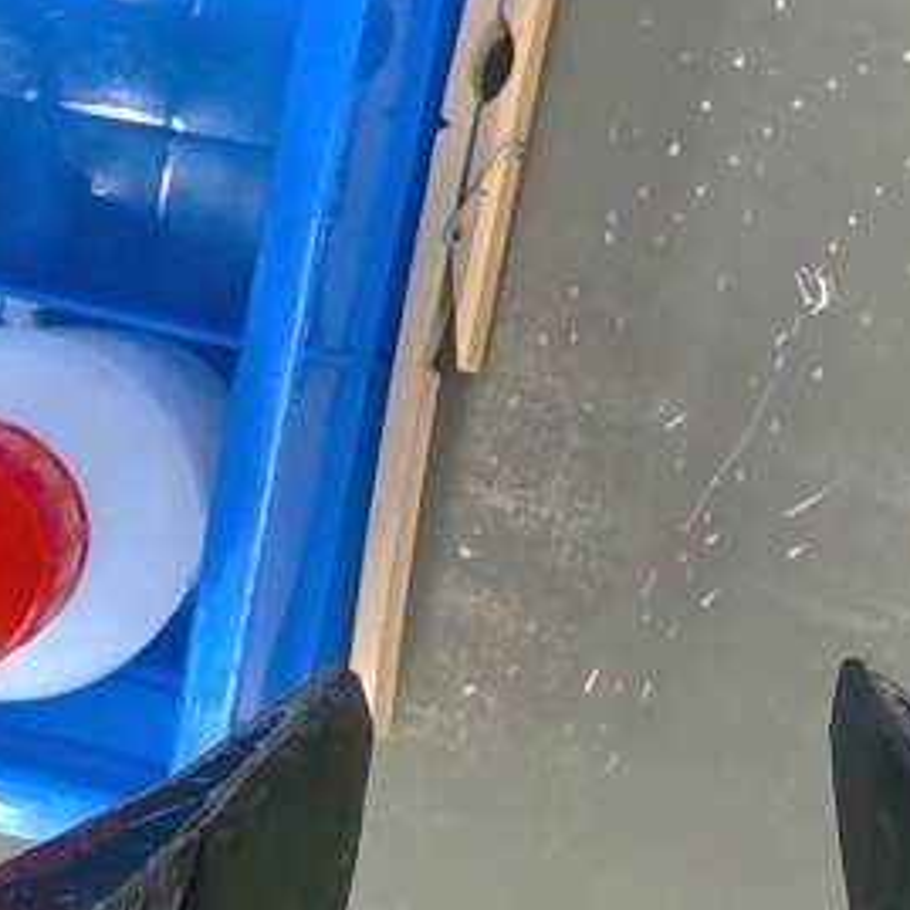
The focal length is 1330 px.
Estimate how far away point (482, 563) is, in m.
0.308
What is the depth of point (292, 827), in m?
0.114
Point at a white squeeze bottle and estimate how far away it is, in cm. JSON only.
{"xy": [5, 498], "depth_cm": 19.0}
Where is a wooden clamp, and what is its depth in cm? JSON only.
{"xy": [492, 86], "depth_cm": 29.7}
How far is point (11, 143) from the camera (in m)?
0.305
